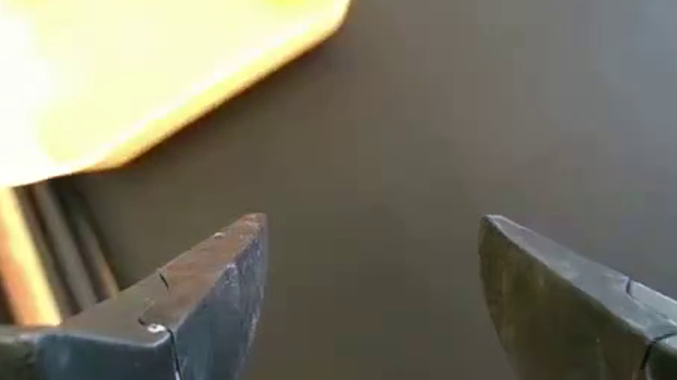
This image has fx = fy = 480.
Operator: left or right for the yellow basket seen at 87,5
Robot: left
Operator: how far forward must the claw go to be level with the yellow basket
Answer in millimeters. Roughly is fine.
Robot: 198 millimetres
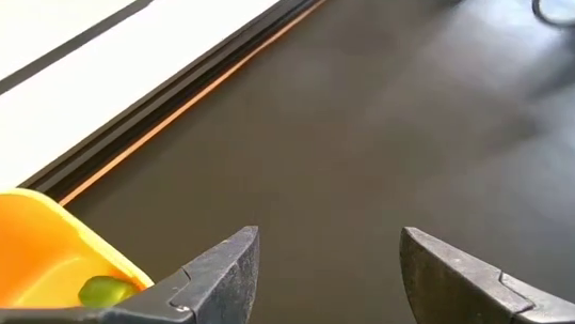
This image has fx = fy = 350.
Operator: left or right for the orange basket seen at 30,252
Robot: left
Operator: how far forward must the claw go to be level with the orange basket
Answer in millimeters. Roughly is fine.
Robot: 109 millimetres
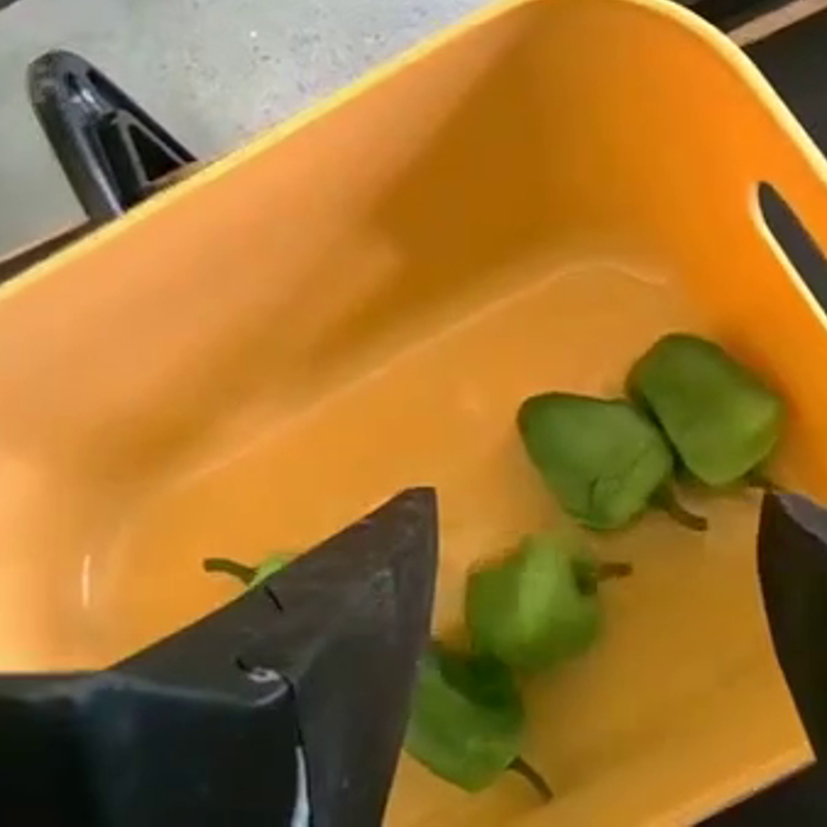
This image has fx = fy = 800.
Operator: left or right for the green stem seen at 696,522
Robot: right
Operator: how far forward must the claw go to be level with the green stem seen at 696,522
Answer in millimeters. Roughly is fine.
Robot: 72 millimetres
